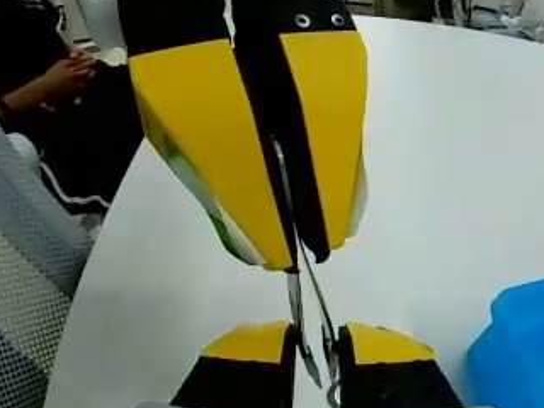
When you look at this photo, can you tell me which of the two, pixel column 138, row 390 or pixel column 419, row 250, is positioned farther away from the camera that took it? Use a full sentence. Between pixel column 138, row 390 and pixel column 419, row 250, the one lying at greater depth is pixel column 419, row 250.
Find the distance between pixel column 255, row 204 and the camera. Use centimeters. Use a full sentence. Pixel column 255, row 204 sits 6.9 centimetres from the camera.
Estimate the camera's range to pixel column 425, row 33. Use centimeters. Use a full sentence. In this image, the depth of pixel column 425, row 33 is roughly 54.3 centimetres.
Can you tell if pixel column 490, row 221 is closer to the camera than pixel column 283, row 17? no
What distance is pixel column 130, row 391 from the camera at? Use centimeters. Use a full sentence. From the look of it, pixel column 130, row 391 is 15.7 centimetres from the camera.
